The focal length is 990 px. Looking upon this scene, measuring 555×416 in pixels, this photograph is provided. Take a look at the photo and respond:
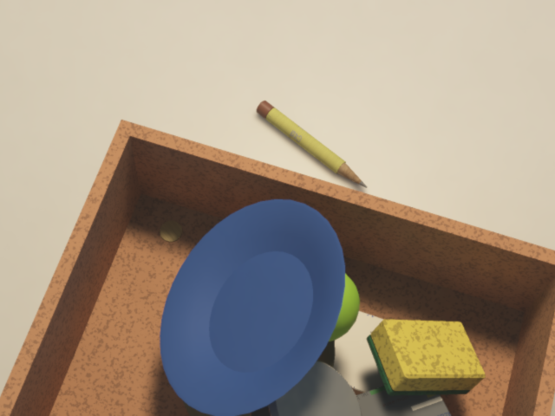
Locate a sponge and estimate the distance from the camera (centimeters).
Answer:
[425, 357], 79.3 centimeters

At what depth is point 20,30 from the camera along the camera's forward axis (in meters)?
1.01

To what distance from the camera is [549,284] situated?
84.0 centimetres

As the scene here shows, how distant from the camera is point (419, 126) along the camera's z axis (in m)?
0.99

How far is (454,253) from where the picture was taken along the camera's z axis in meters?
0.84

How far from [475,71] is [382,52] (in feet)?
0.32

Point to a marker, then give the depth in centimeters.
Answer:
(307,141), 96.0 centimeters

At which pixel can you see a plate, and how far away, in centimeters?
(252, 308), 77.9 centimeters

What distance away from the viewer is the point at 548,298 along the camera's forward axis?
2.713 ft

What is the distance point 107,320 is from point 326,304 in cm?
25.3

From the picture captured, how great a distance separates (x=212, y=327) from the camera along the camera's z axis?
0.80 metres

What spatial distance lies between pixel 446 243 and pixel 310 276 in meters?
0.14

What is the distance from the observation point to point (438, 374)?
787mm

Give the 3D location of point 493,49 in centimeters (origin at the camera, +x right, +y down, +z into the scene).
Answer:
(22.5, -16.5, 103.0)

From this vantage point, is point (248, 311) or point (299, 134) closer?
point (248, 311)

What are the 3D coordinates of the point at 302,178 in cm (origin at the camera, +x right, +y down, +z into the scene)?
(2.1, -2.5, 82.7)

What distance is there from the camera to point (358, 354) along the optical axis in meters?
0.86

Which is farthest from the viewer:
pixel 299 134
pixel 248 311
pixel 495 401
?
pixel 299 134

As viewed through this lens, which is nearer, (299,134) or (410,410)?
(410,410)

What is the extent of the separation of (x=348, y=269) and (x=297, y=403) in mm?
208
